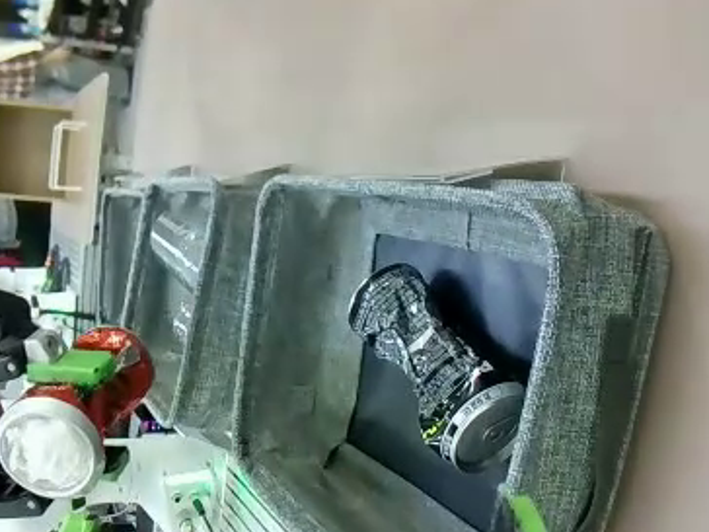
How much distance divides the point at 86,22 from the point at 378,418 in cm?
536.9

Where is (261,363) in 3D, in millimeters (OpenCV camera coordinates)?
(-68, 72, 520)

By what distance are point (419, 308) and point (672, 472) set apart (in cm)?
17.0

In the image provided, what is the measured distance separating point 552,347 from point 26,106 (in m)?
2.844

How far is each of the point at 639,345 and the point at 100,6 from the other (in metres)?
5.581

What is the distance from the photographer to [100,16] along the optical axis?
5.062 metres

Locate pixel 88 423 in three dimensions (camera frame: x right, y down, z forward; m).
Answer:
(-0.116, 0.068, 0.288)

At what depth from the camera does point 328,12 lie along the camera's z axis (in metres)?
0.620

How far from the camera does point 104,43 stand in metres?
5.122

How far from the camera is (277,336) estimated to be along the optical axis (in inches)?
20.62

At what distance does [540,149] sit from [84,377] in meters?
0.270

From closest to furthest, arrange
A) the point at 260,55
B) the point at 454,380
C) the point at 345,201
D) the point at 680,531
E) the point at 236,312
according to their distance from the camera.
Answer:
the point at 680,531
the point at 454,380
the point at 345,201
the point at 236,312
the point at 260,55

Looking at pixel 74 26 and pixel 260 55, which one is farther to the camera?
pixel 74 26

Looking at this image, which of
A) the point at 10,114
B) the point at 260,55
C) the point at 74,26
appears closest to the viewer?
the point at 260,55

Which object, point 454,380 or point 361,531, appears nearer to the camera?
point 454,380

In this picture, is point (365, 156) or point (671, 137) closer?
point (671, 137)

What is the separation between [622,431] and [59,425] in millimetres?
257

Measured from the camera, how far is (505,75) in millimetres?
418

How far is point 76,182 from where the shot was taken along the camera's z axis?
8.167 ft

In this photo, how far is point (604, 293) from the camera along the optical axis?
11.65 inches

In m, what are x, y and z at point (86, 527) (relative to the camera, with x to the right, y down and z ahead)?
(-0.050, 0.049, 0.120)

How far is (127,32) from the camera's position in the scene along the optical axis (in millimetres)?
5184

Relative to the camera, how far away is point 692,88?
304 millimetres
